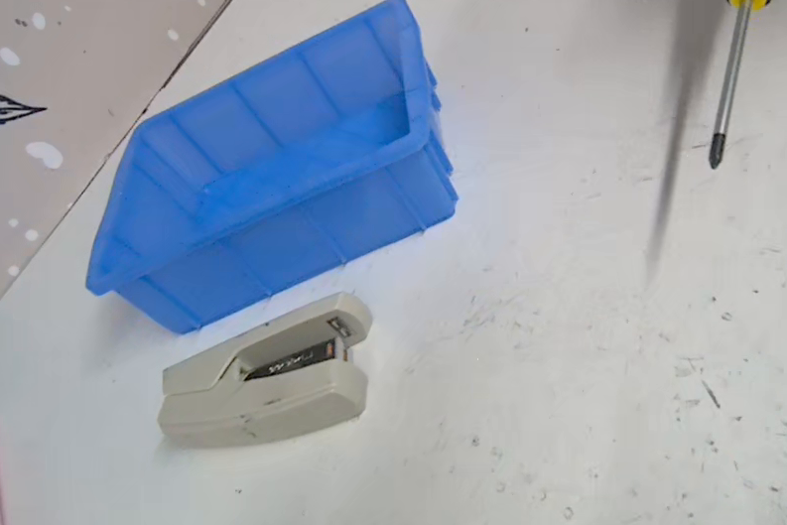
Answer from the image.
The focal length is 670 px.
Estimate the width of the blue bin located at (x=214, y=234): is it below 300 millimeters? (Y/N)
Y

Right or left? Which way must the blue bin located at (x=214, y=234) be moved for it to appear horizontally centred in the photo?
right

